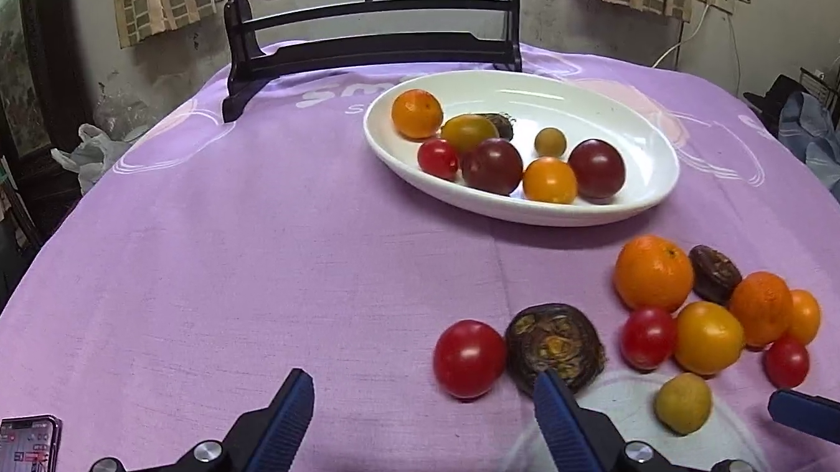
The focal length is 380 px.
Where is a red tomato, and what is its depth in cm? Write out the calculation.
Pixel: (467, 359)
Edges: (445, 389), (491, 327)
Span in the image = √((491 - 445)² + (389 - 327)²) = 77 px
Real span ≈ 3.2 cm
Distance from the camera = focal length × real span / span in the image = 380 × 3.2 / 77 = 15.8 cm
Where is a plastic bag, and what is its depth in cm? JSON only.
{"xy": [104, 154], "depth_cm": 73.3}
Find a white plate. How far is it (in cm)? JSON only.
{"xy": [533, 101], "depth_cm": 35.1}
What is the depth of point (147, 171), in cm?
29.8
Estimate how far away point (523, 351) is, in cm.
15.6
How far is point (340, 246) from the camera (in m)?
0.226
